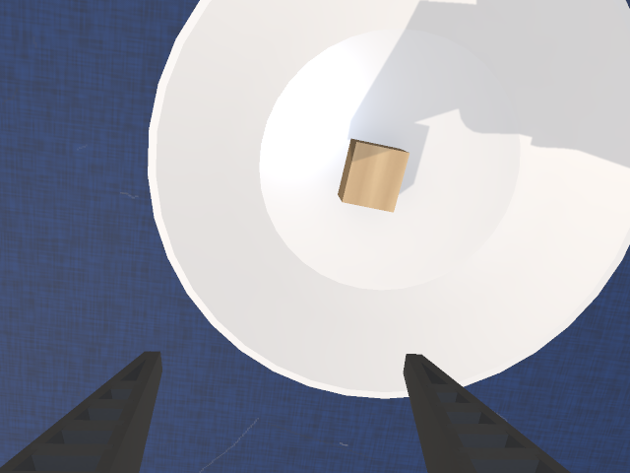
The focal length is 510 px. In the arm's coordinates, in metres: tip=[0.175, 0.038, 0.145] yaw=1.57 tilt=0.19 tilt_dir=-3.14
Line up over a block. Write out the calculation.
Block: at (372, 175)
Spot straight below the gripper: (280, 258)
Offset right in the image ≈ 0.034 m
Offset up in the image ≈ 0.038 m
Image right, in the arm's axes = (cos(yaw), sin(yaw)) = (cos(1.57), sin(1.57)) = (0.001, 1.000)
Image up, in the arm's axes = (-sin(yaw), cos(yaw)) = (-1.000, 0.001)
Move = offset right × image right + offset up × image up = 0.034 × (0.001, 1.000) + 0.038 × (-1.000, 0.001) = (-0.038, 0.034) m
New position = tip + move = (0.175, 0.038) + (-0.038, 0.034) = (0.137, 0.072) m
Distance to move = √((-0.038)² + 0.034²) = 0.051 m
Lined up to begin with (within 0.02 m)? 0.051 ≥ 0.02, so no
